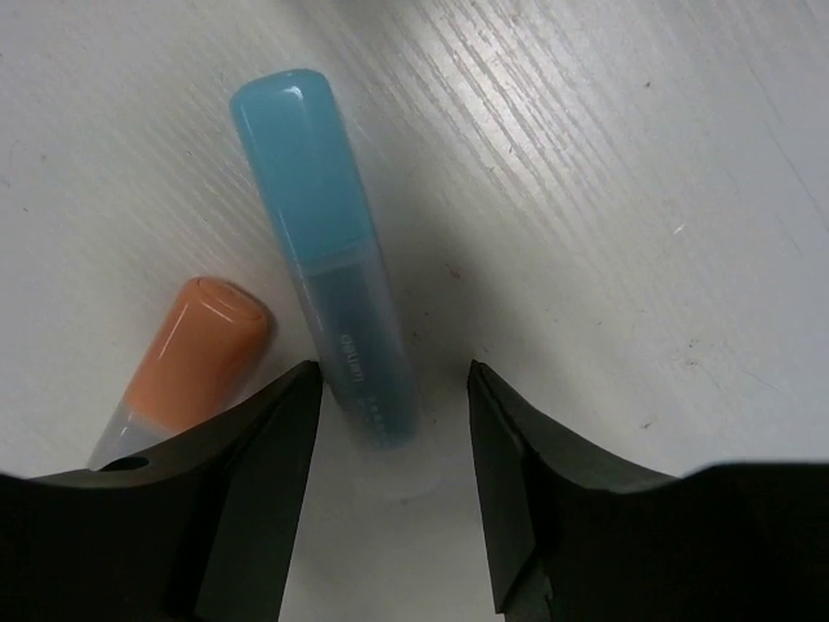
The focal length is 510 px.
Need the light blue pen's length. 0.124 m
